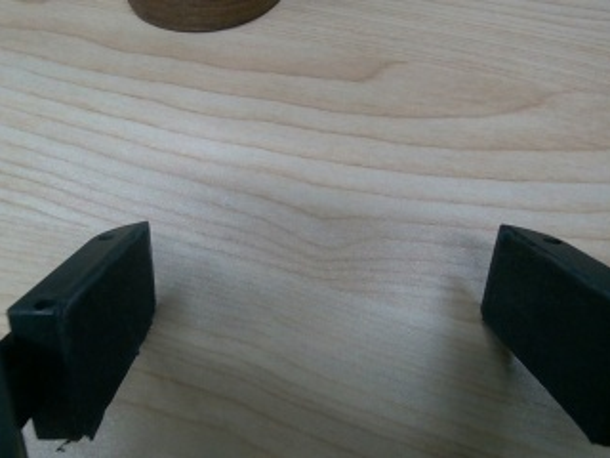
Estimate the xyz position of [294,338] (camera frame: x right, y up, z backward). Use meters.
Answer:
(-0.003, -0.026, -0.097)

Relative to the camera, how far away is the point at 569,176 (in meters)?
0.123

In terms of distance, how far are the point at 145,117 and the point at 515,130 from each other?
0.374 feet

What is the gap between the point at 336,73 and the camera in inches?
5.47

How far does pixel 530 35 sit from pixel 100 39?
0.153 metres

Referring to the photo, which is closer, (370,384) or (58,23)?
(370,384)

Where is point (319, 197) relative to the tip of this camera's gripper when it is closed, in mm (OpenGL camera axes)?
(2, 15, -3)

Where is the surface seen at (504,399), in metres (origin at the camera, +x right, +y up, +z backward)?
(0.044, -0.038, -0.094)

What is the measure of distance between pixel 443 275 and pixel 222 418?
0.207 ft

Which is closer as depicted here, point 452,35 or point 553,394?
point 553,394

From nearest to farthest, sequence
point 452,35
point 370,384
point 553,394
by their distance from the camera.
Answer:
point 553,394
point 370,384
point 452,35

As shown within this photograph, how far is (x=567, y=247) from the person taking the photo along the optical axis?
0.080m

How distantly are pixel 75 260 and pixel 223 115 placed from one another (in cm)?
7.3

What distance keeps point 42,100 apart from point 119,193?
0.048 m

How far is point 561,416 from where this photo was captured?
9.3 centimetres

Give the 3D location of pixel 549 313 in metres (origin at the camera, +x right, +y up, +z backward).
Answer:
(0.042, -0.015, -0.074)

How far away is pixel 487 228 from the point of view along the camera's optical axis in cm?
11.4

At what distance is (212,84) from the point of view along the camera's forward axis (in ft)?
0.441

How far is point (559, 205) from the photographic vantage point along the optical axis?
118 mm

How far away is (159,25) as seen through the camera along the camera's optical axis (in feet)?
0.479

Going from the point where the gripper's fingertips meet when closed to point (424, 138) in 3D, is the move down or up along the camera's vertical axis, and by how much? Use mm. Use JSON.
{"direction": "up", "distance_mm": 34}

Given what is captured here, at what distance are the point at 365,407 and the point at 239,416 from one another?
1.08 inches

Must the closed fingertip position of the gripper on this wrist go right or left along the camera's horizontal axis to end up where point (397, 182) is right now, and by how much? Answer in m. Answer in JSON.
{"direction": "right", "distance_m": 0.025}

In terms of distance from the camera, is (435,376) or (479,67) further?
(479,67)

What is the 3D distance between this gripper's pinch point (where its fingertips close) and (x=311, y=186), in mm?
19

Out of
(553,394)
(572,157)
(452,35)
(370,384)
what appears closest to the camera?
(553,394)

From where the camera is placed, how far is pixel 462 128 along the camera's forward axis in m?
0.129
